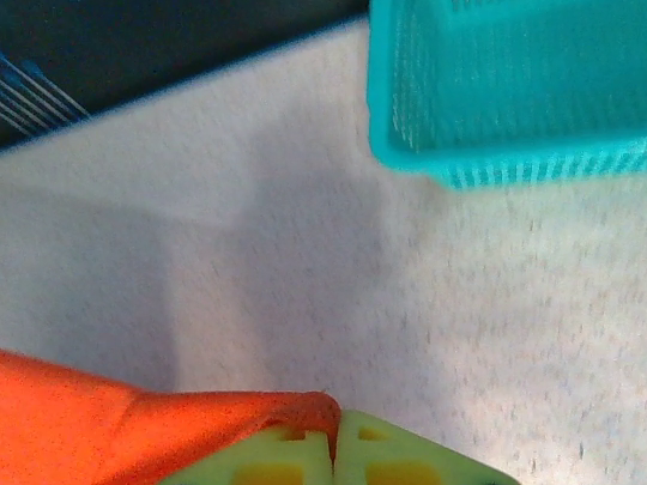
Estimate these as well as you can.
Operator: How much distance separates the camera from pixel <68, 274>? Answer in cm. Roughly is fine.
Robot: approximately 56 cm
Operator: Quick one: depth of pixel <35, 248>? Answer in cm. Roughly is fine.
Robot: approximately 60 cm
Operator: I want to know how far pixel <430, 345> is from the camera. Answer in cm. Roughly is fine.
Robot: approximately 37 cm
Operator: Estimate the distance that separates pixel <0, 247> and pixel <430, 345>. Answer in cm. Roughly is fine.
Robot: approximately 58 cm
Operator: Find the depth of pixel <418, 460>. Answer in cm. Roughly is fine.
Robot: approximately 7 cm
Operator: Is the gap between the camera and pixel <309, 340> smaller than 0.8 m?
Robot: yes
